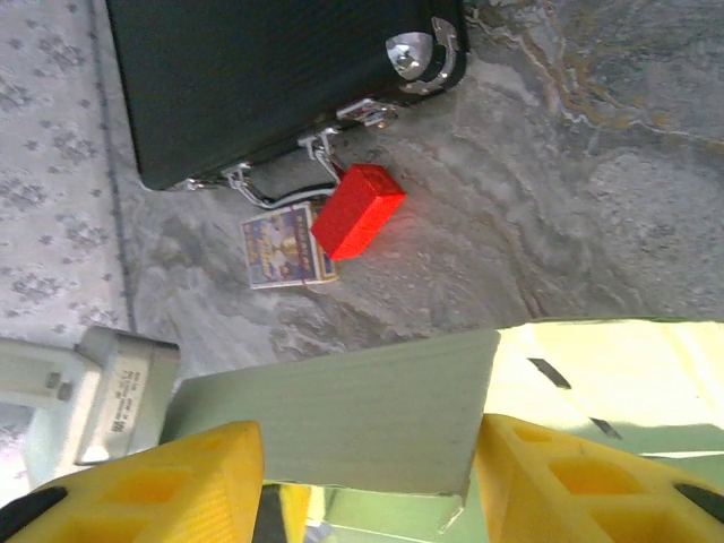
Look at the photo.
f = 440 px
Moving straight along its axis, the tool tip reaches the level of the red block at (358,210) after 19.5 cm.
